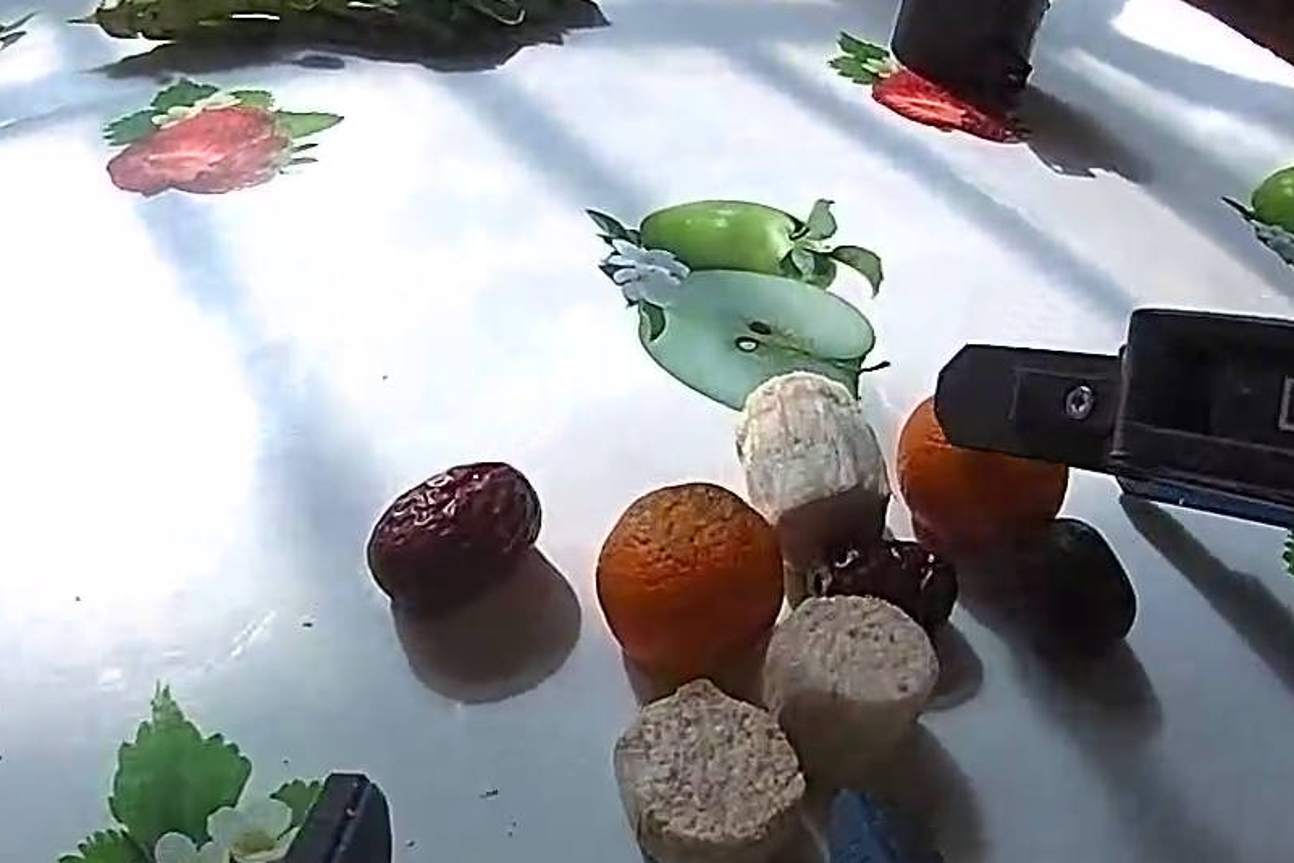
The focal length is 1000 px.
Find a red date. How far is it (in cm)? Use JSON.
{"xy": [451, 532], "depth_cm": 16.3}
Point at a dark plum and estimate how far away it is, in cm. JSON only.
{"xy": [1081, 580], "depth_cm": 16.8}
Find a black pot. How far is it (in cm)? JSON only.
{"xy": [973, 4], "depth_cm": 32.4}
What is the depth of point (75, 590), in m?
0.167
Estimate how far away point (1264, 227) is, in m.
0.318
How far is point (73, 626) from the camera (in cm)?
16.2
